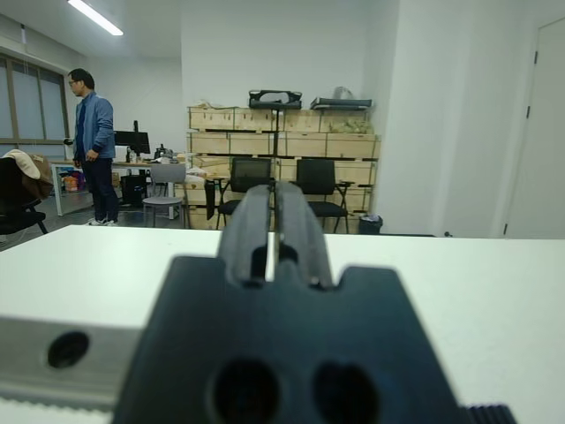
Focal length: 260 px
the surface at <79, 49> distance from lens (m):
4.06
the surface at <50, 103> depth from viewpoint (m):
4.16
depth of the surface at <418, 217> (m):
2.53
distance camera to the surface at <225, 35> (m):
2.92
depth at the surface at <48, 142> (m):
4.13
